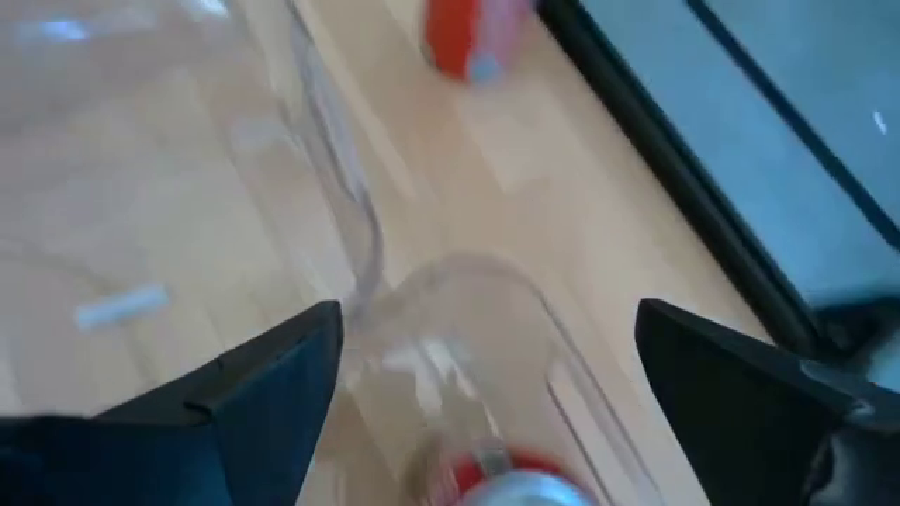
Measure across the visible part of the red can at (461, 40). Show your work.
Physical size ≈ 6.0 cm
Edge pixels: (425, 40), (519, 40)
Size in the image = 519 - 425 = 94 px
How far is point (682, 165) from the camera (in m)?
0.30
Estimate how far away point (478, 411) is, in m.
0.25
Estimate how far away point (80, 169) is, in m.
0.26
